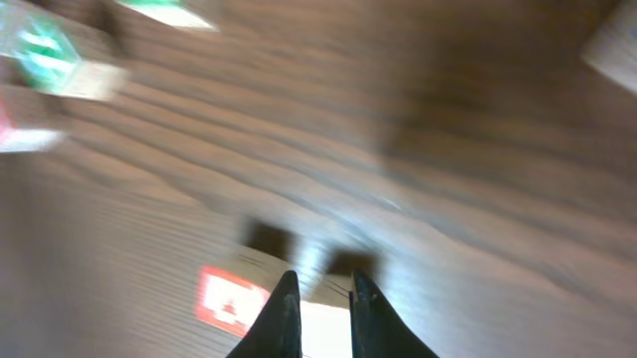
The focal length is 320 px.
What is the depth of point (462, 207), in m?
0.143
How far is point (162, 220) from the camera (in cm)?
19.1
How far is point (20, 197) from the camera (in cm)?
22.4
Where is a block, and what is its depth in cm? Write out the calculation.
Position in the image: (30, 130)
Edges: (31, 90), (31, 150)
Apparent size = 150 − 90 = 60 px
Physical size ≈ 3.8 cm
Depth = focal length × physical size / apparent size = 320 × 3.8 / 60 = 20.3 cm
